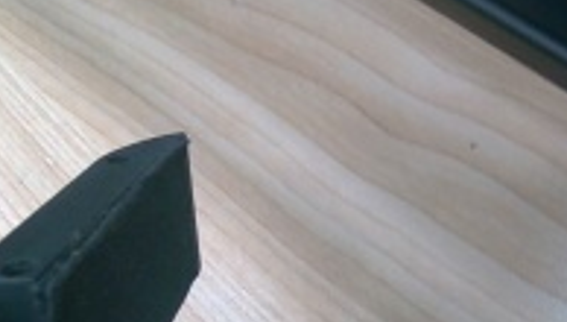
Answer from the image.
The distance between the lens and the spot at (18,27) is 229 mm.
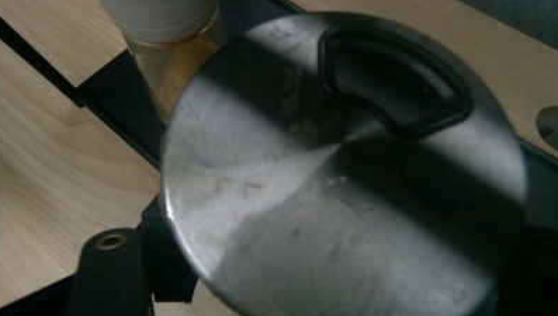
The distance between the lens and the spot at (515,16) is 1447 mm.
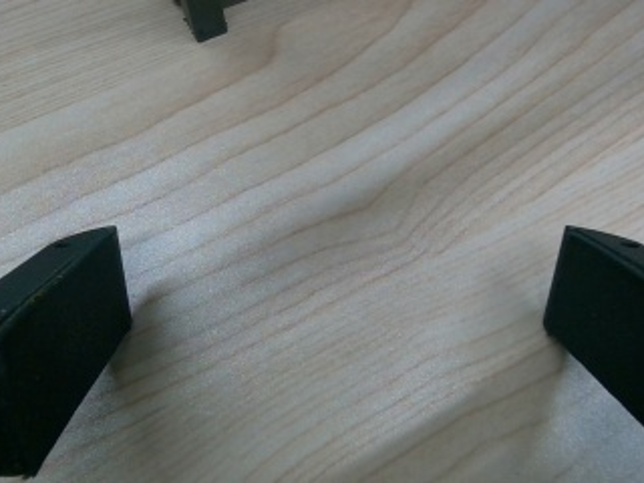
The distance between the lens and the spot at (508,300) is 136 mm.
